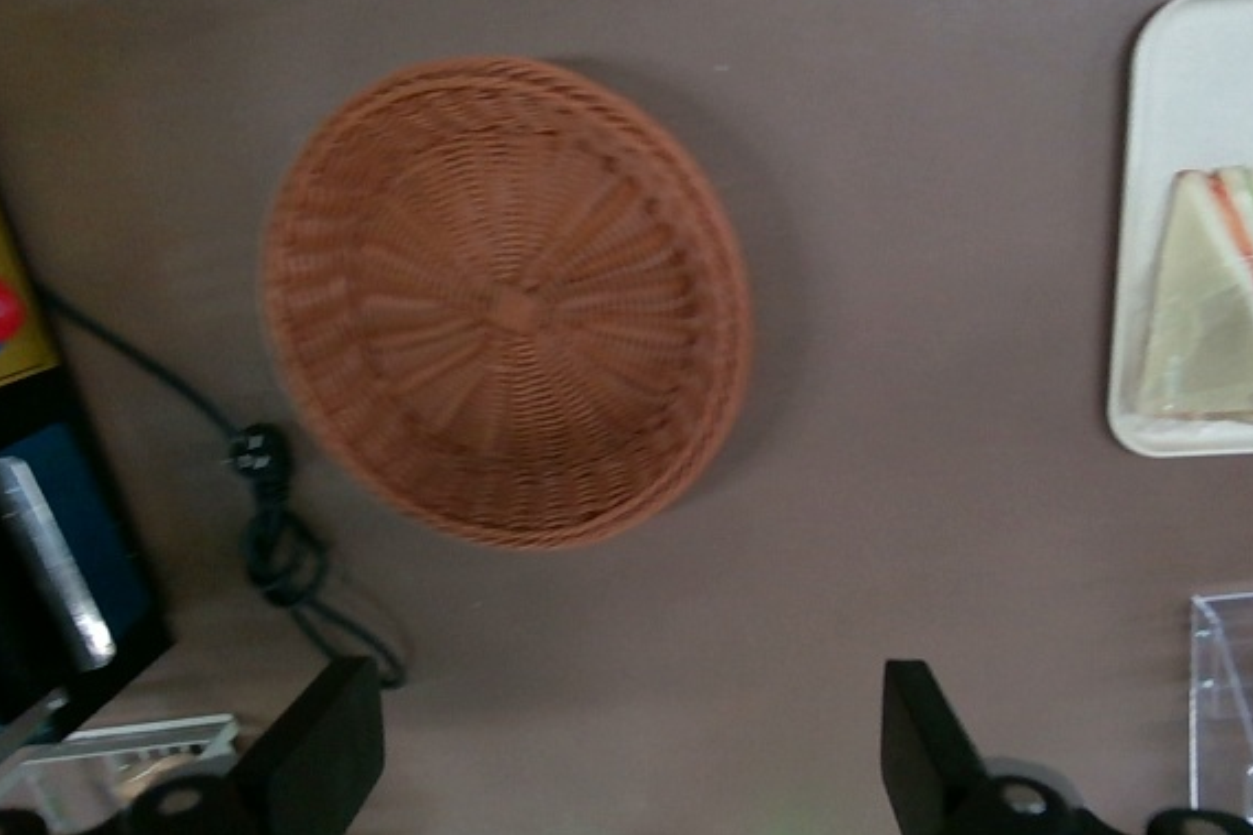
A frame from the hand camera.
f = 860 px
- After a top-bottom mirror of this image, would the sandwich sit in the right or left half? Return JSON.
- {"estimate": "right"}
- Which side border of the image, left or right, has more space between it and the sandwich? Return JSON.
- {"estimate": "left"}
